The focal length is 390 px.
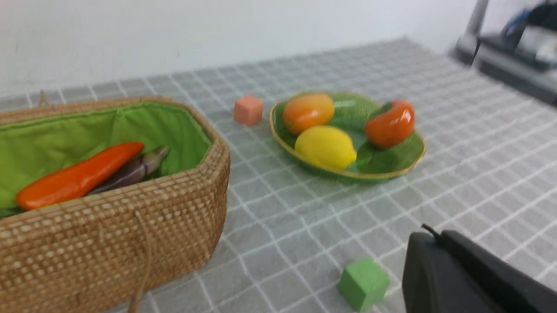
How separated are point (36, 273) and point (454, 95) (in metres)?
0.874

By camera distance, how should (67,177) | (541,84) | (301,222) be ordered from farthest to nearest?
1. (541,84)
2. (301,222)
3. (67,177)

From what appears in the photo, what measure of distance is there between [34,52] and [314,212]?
1.779 feet

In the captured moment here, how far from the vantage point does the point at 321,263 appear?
0.450 metres

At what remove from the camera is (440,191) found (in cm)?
60.2

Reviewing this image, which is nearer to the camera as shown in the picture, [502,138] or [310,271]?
[310,271]

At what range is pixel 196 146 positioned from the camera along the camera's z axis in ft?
1.439

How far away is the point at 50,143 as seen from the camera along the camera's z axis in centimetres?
41.7

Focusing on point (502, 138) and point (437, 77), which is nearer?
point (502, 138)

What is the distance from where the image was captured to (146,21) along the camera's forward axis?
2.403ft

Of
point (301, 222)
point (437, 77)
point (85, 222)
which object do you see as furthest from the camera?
point (437, 77)

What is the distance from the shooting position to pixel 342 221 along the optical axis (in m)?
0.513

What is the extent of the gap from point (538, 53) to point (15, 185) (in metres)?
1.384

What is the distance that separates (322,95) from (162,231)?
393mm

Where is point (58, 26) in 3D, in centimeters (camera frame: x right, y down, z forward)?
(-37.0, -22.6, 66.0)

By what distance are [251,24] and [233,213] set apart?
1.690ft

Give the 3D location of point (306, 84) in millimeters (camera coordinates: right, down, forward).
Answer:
(55, -168, 853)

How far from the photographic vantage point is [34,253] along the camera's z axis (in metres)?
0.297

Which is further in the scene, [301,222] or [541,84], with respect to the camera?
[541,84]

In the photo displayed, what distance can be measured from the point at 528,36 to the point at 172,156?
48.85 inches

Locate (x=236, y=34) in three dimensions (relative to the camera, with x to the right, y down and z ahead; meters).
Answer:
(-0.096, -0.276, 0.853)

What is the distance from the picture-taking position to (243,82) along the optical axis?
81.7 centimetres

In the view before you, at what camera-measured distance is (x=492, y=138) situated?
29.70 inches
